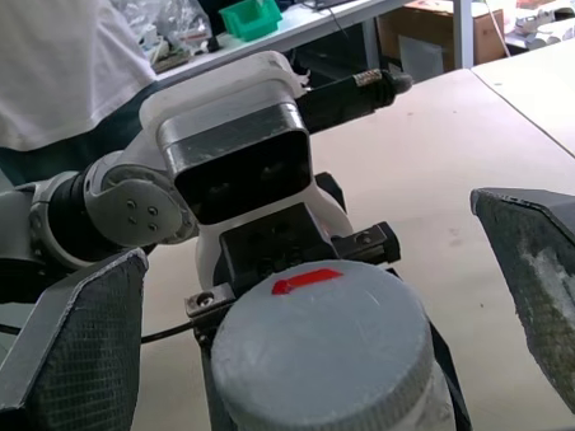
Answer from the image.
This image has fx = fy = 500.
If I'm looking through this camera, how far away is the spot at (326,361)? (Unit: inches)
4 in

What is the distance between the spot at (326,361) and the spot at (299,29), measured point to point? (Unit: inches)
49 in

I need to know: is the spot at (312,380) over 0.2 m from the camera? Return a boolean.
false

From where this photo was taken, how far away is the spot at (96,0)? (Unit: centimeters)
91 cm

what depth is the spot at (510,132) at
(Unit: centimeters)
49 cm

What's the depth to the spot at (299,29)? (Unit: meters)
1.25 m

